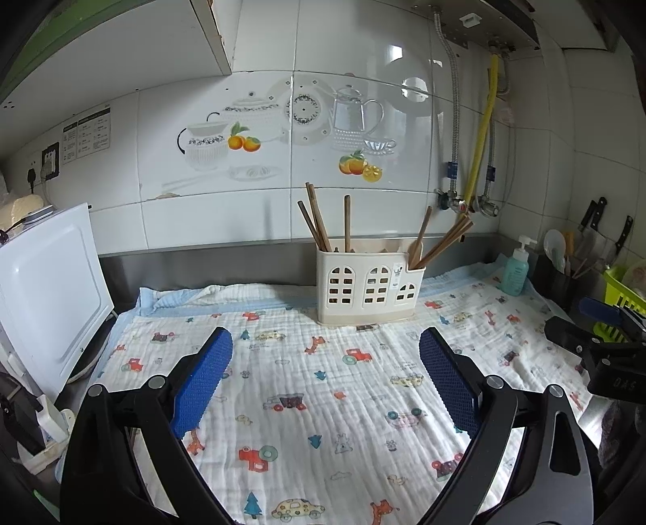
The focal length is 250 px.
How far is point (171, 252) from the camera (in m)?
0.45
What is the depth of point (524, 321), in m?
0.42
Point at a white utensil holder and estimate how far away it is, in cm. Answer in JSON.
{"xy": [366, 286], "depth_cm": 41.1}
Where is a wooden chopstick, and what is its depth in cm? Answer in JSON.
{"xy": [324, 238], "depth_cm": 36.7}
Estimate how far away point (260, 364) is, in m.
0.34
